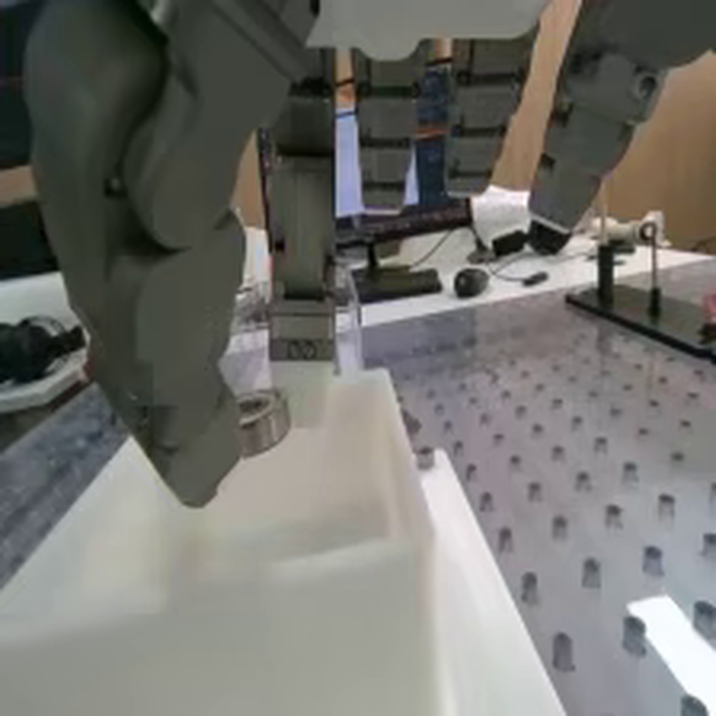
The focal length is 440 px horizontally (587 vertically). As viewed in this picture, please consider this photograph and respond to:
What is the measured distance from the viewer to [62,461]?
12.74 inches

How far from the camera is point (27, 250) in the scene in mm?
1064

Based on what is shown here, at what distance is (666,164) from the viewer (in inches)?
107.11

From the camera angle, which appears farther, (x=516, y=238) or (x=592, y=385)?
(x=516, y=238)

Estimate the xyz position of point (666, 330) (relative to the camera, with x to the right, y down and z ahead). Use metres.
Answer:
(0.239, -0.015, 0.342)

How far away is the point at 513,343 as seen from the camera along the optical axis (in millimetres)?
396

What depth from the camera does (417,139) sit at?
1110 millimetres

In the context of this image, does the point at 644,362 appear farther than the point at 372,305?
No

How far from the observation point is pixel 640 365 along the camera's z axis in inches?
12.34

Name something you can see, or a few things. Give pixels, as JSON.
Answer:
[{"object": "white container", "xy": [401, 455]}, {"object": "bearing", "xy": [266, 423]}]

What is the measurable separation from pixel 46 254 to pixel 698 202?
3.460 metres

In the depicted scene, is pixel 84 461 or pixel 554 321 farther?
pixel 554 321

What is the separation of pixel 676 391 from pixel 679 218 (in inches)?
126.08

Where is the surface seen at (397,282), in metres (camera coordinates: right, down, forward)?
(0.082, -0.128, 1.017)

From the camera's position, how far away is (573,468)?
0.722 ft

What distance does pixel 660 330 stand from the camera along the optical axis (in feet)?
1.129

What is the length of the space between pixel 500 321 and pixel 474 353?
0.302 feet

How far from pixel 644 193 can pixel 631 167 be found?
0.519 ft
